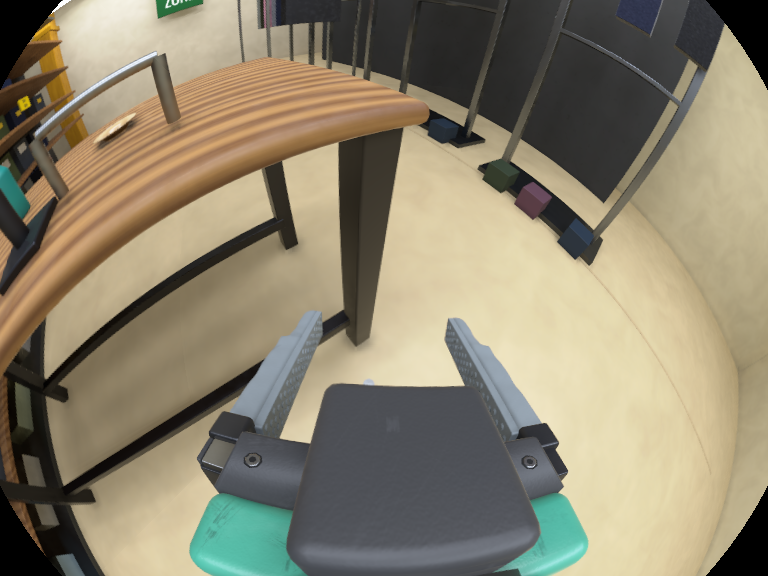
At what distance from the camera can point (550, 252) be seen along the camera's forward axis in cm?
139.4

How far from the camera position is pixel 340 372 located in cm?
91.6

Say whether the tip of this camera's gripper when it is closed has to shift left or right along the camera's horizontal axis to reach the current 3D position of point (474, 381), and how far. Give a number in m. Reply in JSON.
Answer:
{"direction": "right", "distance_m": 0.041}

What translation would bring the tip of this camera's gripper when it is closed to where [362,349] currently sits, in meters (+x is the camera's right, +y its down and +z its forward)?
(-0.083, 0.210, 0.806)

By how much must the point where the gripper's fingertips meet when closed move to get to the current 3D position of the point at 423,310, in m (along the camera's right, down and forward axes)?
(0.167, 0.070, 0.923)

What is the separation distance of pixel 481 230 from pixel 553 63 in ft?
7.394

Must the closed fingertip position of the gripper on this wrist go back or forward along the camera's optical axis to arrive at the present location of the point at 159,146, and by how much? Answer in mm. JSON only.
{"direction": "forward", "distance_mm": 28}

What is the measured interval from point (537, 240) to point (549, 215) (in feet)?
1.040

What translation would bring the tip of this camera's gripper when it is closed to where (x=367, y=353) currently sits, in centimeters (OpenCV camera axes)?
(-6.3, 22.4, 80.0)

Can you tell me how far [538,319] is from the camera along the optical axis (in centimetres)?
112.6

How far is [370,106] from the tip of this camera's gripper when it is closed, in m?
0.252

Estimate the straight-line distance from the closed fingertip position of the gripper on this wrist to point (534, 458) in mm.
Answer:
125

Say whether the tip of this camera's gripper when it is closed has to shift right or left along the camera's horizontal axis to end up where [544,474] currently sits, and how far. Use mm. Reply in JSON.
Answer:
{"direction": "right", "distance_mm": 39}

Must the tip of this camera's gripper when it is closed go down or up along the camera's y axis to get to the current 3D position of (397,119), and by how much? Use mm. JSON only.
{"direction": "up", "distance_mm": 229}

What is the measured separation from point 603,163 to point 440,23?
262.8 centimetres

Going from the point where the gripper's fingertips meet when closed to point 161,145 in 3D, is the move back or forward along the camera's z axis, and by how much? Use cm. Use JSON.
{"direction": "forward", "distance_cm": 2.9}

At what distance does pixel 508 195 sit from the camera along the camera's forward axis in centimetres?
164.6

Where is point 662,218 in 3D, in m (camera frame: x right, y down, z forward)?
(3.649, -0.911, 1.903)

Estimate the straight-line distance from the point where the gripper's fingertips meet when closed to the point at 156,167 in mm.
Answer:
271

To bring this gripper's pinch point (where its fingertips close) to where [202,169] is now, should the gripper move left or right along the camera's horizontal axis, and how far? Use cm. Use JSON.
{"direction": "left", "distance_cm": 16.0}
